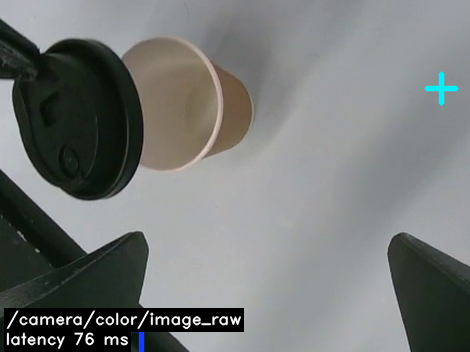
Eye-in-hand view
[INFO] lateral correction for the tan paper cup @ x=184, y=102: Left
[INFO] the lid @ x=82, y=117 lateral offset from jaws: Left: 4 inches
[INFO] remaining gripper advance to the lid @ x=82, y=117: 3 inches
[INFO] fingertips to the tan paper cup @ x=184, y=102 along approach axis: 8 inches
